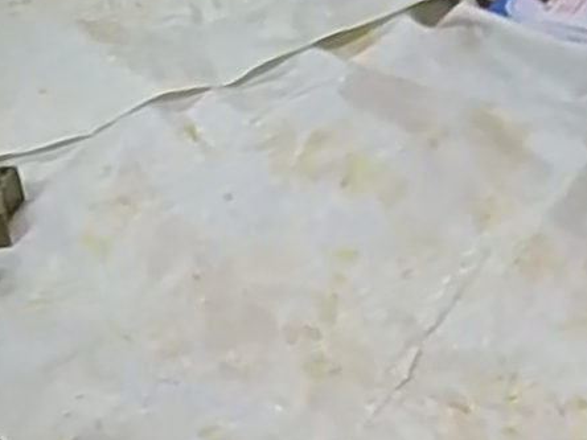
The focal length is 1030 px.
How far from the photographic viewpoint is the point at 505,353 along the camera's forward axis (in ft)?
1.628

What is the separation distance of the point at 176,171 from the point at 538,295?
215 mm

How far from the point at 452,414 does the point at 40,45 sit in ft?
1.320

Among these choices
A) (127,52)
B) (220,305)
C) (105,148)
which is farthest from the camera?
(127,52)

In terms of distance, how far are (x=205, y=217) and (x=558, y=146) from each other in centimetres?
19.9

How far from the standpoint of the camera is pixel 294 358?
50.4cm

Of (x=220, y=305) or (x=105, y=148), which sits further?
(x=105, y=148)

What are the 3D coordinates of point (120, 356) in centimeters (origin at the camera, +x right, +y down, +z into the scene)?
(-8.6, 6.8, 50.8)

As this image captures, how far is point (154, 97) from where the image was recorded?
2.104ft

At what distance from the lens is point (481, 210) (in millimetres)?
551

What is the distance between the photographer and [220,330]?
51.9 centimetres

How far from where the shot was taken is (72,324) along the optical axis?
0.527 m

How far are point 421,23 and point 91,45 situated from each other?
8.79 inches

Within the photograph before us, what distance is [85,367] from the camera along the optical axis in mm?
507

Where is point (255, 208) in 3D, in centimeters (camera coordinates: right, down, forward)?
(-2.1, -0.7, 57.0)

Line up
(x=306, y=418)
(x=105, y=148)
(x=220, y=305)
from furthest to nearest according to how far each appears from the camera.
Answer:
(x=105, y=148) > (x=220, y=305) > (x=306, y=418)

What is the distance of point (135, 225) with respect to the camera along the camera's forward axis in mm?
567

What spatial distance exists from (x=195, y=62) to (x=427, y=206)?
196 mm

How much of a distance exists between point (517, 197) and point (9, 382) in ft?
0.921

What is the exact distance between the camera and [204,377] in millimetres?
499

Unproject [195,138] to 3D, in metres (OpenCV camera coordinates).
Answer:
(-0.058, -0.048, 0.608)

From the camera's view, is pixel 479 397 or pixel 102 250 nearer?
pixel 479 397

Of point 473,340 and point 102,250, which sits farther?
point 102,250
